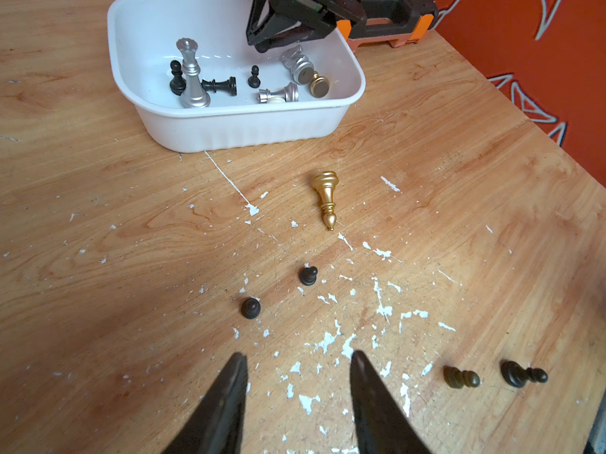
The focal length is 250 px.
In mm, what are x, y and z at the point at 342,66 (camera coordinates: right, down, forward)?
(49, -185, 309)

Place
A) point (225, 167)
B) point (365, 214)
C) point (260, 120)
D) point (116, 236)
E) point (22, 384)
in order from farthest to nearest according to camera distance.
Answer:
point (365, 214)
point (225, 167)
point (260, 120)
point (116, 236)
point (22, 384)

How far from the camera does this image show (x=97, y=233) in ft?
0.685

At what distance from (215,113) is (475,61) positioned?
640 millimetres

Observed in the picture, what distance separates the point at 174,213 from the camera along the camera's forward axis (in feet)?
0.764

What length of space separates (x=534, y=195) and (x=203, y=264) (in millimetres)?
470

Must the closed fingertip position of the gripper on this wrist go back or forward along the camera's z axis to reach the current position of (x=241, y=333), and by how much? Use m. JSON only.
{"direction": "forward", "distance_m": 0.111}

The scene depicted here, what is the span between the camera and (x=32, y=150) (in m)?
0.221

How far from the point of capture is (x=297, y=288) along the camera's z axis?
23.5 centimetres

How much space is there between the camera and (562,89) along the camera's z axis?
49.0cm

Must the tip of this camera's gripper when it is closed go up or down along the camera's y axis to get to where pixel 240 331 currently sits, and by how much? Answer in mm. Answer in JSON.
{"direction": "down", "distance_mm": 32}

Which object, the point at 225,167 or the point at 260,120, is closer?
the point at 260,120

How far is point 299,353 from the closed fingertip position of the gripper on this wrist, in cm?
12.7

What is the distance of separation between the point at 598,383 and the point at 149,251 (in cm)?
46.7

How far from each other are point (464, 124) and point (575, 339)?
30.3cm

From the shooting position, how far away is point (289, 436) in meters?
0.189

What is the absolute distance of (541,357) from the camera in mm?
275

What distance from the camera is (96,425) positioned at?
16.4 centimetres

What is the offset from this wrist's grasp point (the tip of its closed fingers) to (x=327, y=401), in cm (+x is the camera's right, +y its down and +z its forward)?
(2.1, 8.1, 10.8)

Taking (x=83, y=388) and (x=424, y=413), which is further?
(x=424, y=413)

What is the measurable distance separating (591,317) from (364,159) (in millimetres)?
323

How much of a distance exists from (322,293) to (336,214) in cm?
8.4

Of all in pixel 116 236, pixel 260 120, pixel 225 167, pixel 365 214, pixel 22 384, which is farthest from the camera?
pixel 365 214

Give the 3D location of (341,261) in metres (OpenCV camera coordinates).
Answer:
(0.038, 0.032, 0.258)

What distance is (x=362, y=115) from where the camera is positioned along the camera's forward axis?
359mm

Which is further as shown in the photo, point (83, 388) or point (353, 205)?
point (353, 205)

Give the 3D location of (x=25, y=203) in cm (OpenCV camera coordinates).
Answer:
(-22.9, -1.8, 20.3)
